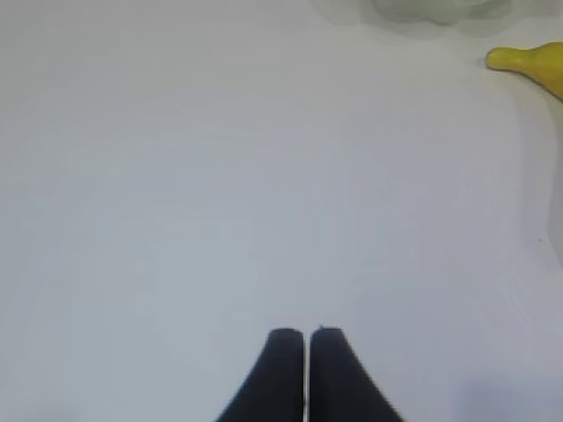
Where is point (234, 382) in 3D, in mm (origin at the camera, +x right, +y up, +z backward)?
(-26, -95, -348)

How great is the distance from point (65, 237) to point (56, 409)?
0.113 meters

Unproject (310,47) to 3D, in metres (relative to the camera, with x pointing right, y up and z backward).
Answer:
(0.024, 0.134, -0.515)

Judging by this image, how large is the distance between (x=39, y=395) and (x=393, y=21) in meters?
0.392

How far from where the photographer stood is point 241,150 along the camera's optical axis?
450 mm

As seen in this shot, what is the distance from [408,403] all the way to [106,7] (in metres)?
0.415

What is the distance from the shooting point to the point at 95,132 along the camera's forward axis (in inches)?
18.23

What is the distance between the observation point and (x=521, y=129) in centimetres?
45.4

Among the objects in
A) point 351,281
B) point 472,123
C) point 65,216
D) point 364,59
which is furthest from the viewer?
point 364,59

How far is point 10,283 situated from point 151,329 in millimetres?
95

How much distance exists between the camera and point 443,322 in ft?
1.200

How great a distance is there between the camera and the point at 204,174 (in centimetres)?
43.7

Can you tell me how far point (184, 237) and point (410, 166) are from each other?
16.2cm

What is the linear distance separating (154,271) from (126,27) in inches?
9.64

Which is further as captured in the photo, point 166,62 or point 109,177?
point 166,62

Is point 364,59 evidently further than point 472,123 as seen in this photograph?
Yes

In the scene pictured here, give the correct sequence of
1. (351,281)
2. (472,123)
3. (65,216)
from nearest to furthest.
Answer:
1. (351,281)
2. (65,216)
3. (472,123)

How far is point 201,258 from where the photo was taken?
1.301ft

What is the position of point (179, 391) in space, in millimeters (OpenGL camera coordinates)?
(-55, -99, -346)

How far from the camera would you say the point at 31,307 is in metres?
0.380

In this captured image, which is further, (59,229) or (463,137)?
(463,137)

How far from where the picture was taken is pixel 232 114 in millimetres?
472

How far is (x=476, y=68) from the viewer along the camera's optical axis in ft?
1.620
